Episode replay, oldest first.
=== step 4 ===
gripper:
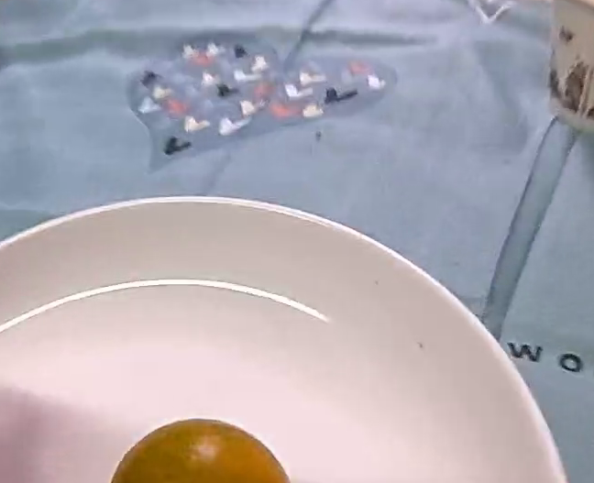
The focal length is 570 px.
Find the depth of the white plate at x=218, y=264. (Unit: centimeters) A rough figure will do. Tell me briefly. Somewhere near 20 cm.
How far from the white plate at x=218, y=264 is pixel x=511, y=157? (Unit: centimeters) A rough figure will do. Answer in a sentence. The distance is about 17 cm.
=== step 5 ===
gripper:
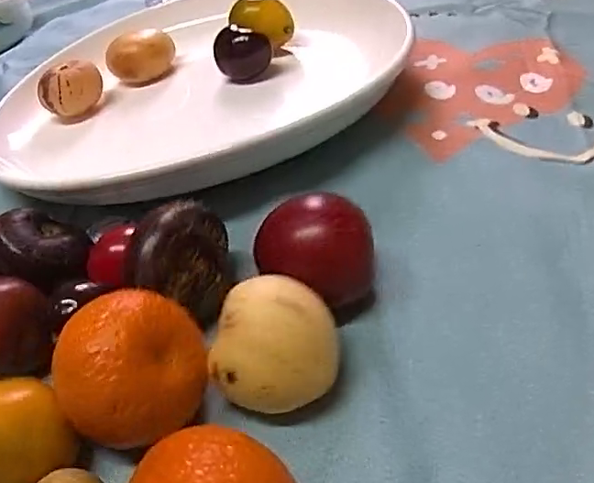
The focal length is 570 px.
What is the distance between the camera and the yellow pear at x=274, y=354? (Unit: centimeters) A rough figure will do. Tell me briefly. About 15 cm from the camera.
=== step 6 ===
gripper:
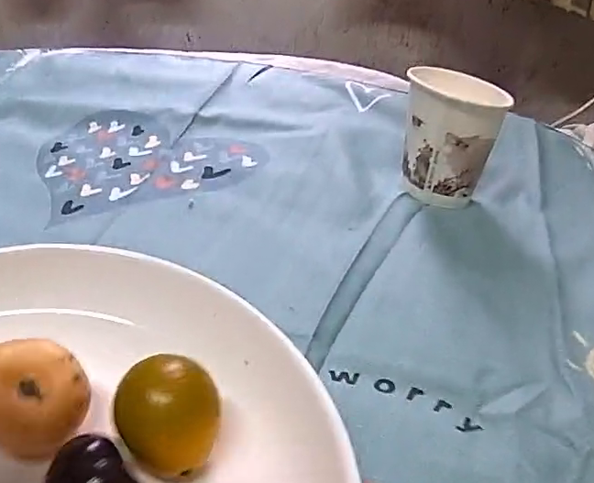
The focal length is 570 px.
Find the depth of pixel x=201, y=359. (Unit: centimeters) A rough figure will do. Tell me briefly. Looks like 22 cm.
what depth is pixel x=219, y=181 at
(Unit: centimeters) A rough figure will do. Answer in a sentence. That's 37 cm.
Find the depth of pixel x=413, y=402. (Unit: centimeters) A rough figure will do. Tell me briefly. 24 cm.
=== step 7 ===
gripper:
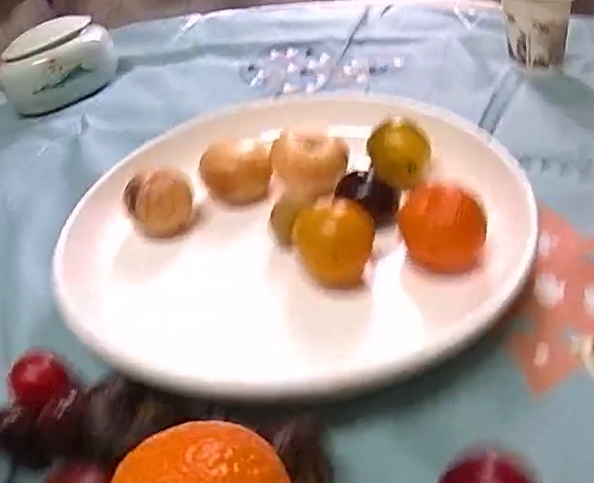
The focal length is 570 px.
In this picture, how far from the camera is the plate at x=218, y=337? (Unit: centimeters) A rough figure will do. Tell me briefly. About 26 cm from the camera.
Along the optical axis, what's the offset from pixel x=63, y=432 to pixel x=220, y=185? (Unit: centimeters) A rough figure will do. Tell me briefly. Approximately 13 cm.
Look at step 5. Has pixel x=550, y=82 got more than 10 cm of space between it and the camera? yep
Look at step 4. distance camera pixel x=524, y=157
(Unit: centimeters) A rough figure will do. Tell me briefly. 28 cm, roughly.
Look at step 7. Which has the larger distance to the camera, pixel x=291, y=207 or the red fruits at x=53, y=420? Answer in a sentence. Pixel x=291, y=207, it's more distant.
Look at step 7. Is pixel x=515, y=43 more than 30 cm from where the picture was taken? yep
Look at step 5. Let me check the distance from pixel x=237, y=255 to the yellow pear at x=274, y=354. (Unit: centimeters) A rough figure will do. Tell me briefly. approx 8 cm
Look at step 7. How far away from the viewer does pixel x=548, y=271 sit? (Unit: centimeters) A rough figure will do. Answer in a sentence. It's about 28 cm away.
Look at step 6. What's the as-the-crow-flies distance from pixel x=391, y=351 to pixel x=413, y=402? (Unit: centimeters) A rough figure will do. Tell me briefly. Around 3 cm.
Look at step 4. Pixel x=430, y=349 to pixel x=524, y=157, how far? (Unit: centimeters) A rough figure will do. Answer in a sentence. My estimate is 15 cm.
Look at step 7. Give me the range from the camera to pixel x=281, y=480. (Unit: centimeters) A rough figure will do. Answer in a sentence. The camera is 10 cm from pixel x=281, y=480.
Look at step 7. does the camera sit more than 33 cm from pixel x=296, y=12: yep
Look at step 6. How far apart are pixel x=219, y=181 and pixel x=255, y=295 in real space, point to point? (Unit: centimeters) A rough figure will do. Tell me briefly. Around 12 cm, point to point.
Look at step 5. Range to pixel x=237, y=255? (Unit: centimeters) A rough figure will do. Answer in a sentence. Pixel x=237, y=255 sits about 22 cm away.
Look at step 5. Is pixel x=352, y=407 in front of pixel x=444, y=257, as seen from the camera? yep
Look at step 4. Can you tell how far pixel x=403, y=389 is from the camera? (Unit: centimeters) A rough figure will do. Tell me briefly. Roughly 17 cm from the viewpoint.
